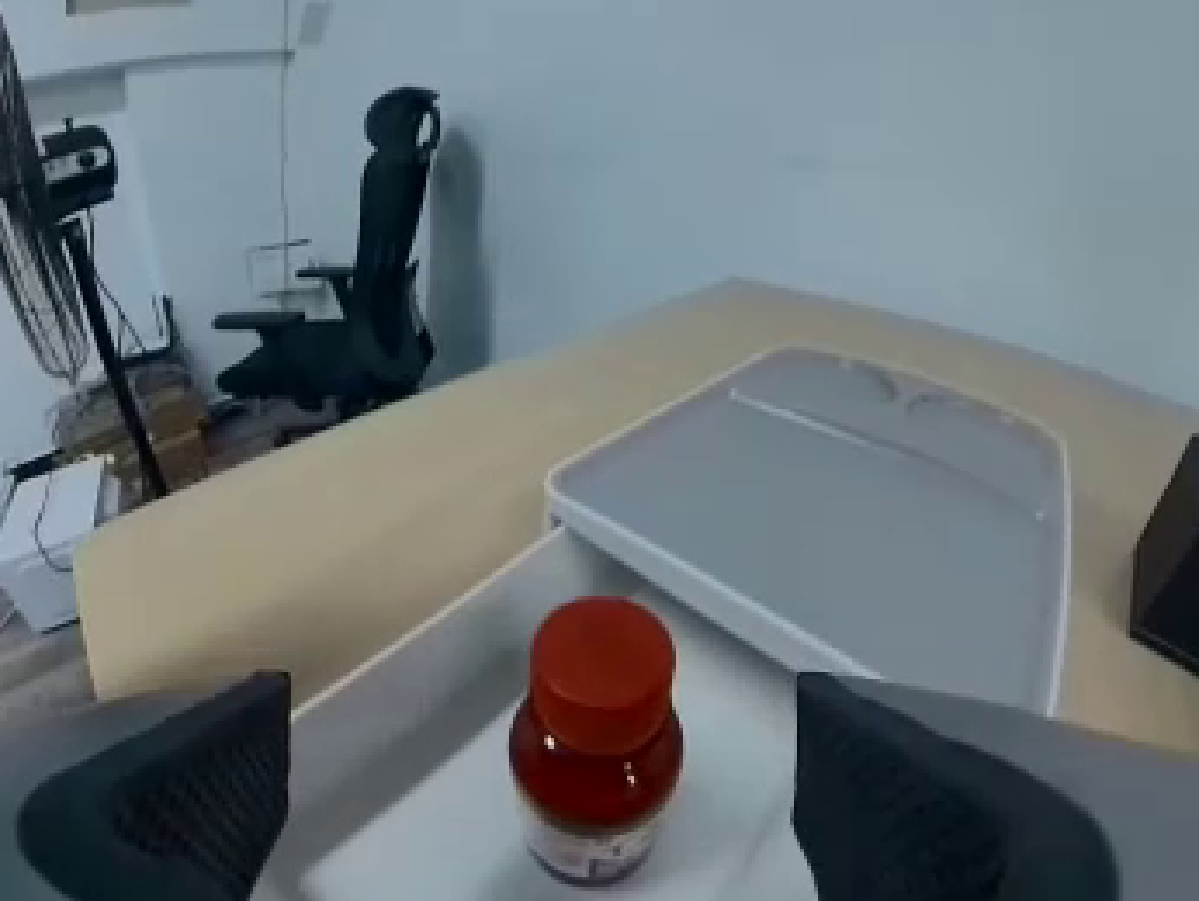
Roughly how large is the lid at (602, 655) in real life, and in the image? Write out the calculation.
Physical span ≈ 3.3 cm
Opposite edges: (602, 597), (602, 753)
Span in the image = 753 - 597 = 156 px
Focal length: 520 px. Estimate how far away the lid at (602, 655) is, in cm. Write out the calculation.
Distance from the camera = focal length · physical span / span in the image = 520 · 3.3 / 156 = 11.0 cm
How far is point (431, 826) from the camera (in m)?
0.149
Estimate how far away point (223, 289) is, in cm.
187.3
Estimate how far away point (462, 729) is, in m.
0.181
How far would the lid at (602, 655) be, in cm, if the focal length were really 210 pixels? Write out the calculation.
Distance from the camera = focal length · physical span / span in the image = 210 · 3.3 / 156 = 4.4 cm
